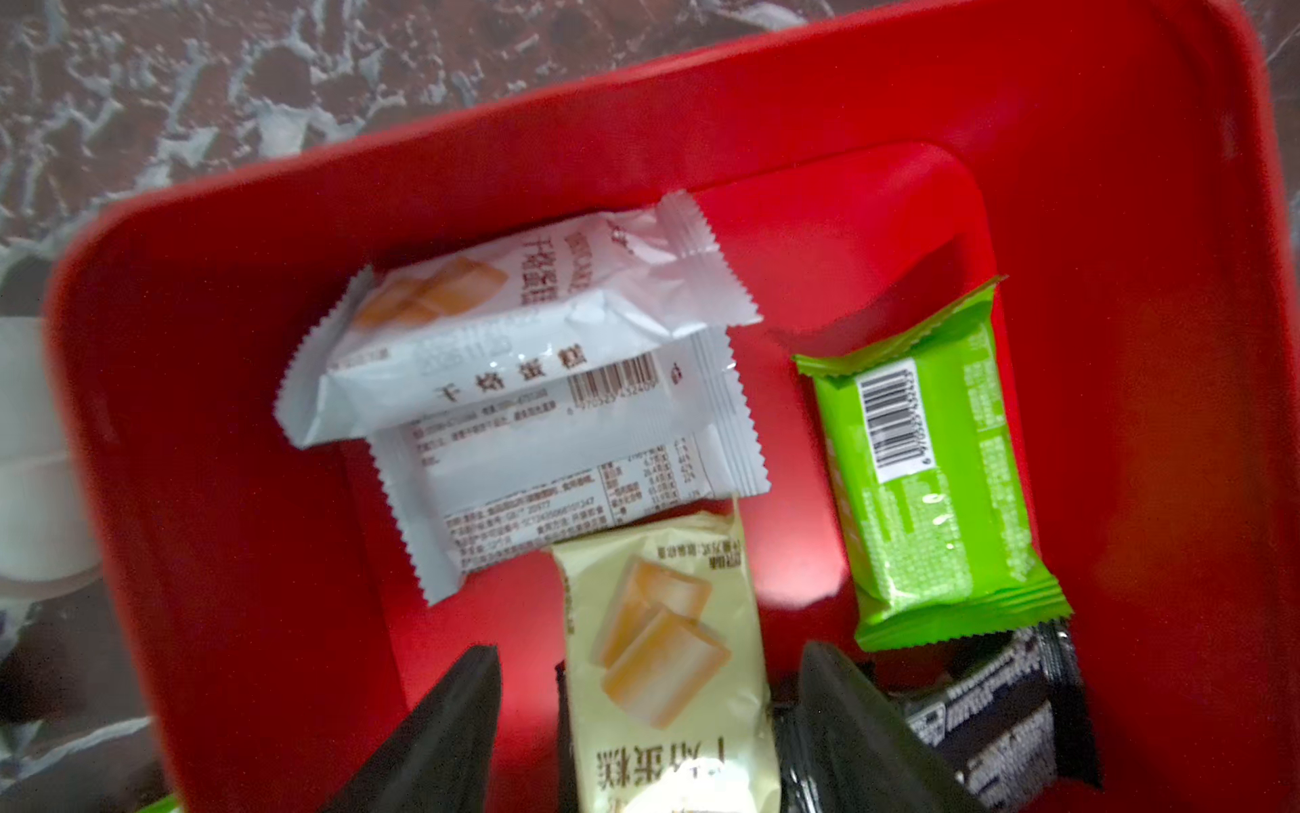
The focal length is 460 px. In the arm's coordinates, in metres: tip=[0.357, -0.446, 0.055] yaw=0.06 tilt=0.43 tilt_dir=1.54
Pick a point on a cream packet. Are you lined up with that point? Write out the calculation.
Cream packet: at (676, 746)
Going straight down, the gripper lands at: (647, 642)
Gap right in the picture ≈ 0.006 m
Gap up in the picture ≈ -0.020 m
Picture right, in the arm's axes = (cos(yaw), sin(yaw)) = (cos(0.06), sin(0.06)) = (0.998, 0.060)
Picture up, in the arm's axes = (-sin(yaw), cos(yaw)) = (-0.060, 0.998)
Move = gap right * picture right + gap up * picture up = 0.006 * (0.998, 0.060) + (-0.020) * (-0.060, 0.998) = (0.007, -0.020) m
Target = tip + move = (0.357, -0.446) + (0.007, -0.020) = (0.364, -0.466) m
Length of the move = sqrt(0.007^2 + (-0.020)^2) = 0.021 m
Lined up (within 0.02 m)? 0.021 >= 0.02, so no
